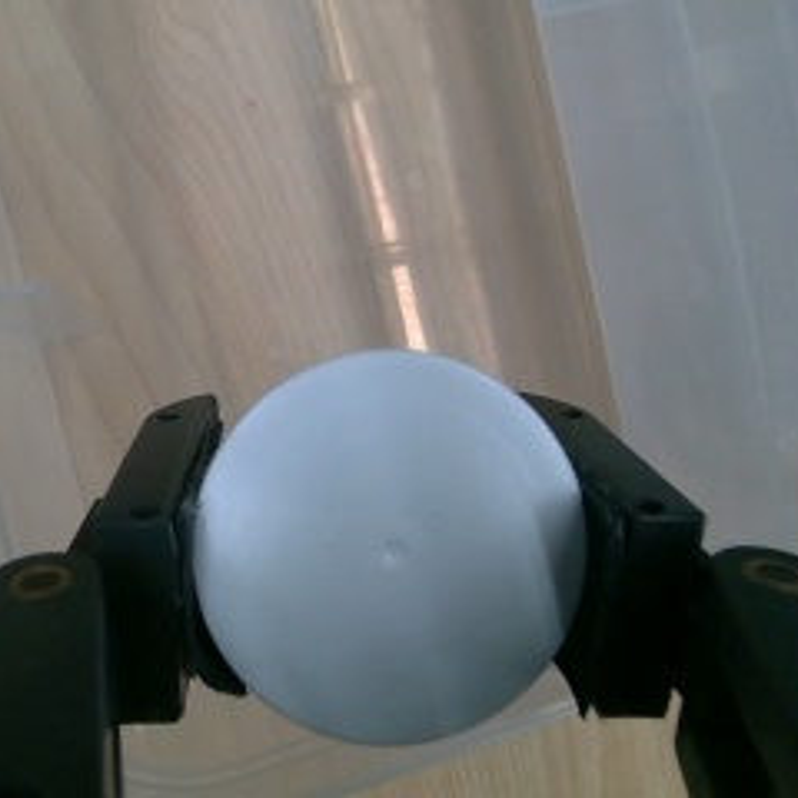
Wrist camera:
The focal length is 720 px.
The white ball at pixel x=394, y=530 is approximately 4.3 centimeters in width.
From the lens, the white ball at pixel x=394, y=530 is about 7.7 centimeters away.
